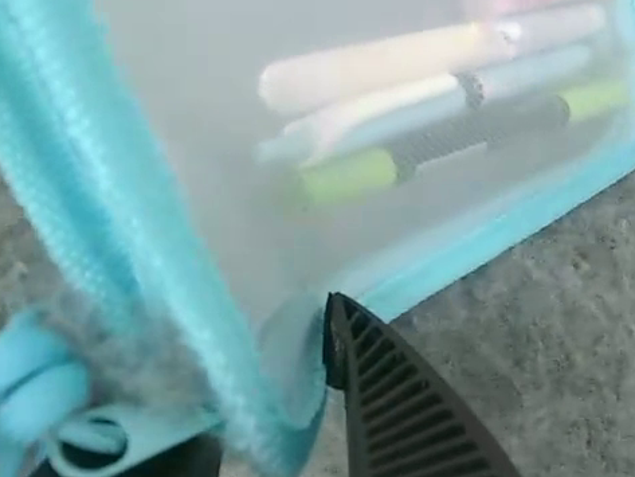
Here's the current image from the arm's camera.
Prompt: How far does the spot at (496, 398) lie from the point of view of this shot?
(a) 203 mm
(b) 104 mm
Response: (a)

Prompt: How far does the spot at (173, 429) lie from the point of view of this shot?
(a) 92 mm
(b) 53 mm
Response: (a)

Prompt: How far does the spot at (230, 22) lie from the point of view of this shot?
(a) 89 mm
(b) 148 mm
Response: (b)

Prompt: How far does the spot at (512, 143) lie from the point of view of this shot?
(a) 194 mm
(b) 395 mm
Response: (a)

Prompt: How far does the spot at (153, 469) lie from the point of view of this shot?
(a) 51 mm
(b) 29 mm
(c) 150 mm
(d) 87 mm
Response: (d)

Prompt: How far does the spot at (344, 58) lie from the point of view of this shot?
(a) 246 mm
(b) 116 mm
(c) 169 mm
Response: (c)

